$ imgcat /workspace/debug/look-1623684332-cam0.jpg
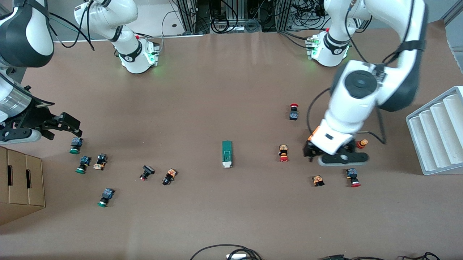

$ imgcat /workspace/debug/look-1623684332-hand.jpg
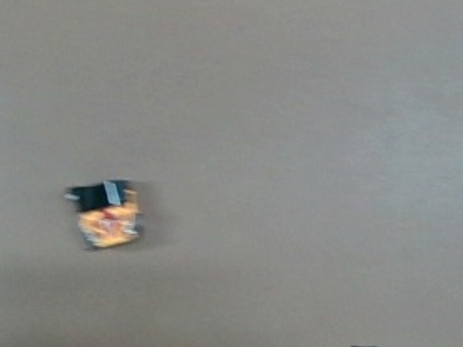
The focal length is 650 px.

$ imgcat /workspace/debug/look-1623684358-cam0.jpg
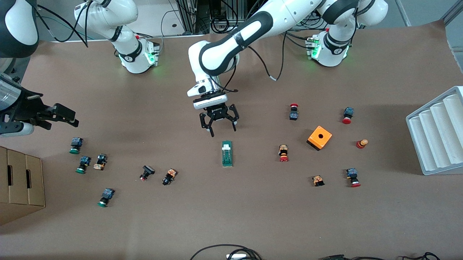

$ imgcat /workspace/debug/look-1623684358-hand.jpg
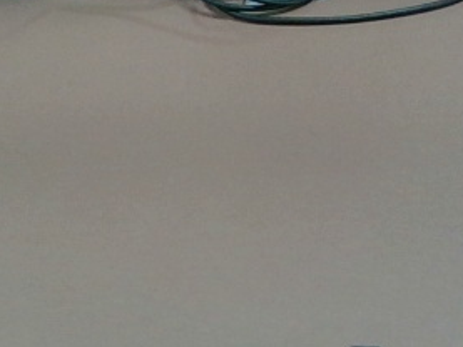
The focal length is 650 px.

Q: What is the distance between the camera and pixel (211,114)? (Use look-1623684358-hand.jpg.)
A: around 20.0 in
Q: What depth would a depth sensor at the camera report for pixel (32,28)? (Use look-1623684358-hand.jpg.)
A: around 25.0 in
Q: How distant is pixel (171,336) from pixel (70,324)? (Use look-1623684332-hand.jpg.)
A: around 2.7 in
